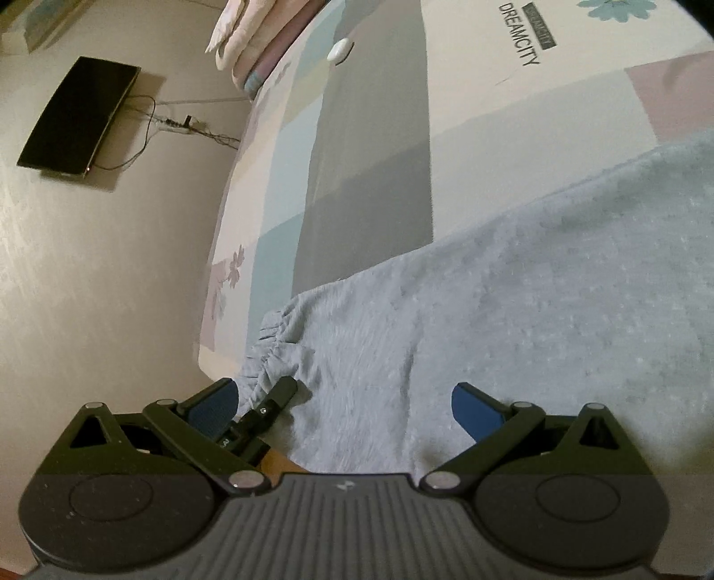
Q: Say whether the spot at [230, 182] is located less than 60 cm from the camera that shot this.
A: No.
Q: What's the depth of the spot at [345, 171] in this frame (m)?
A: About 0.367 m.
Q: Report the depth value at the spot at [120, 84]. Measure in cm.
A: About 113.2 cm.
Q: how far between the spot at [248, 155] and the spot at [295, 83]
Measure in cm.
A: About 28.4 cm.
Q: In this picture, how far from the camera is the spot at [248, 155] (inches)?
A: About 33.8 in.
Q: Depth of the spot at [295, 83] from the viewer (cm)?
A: About 64.2 cm.
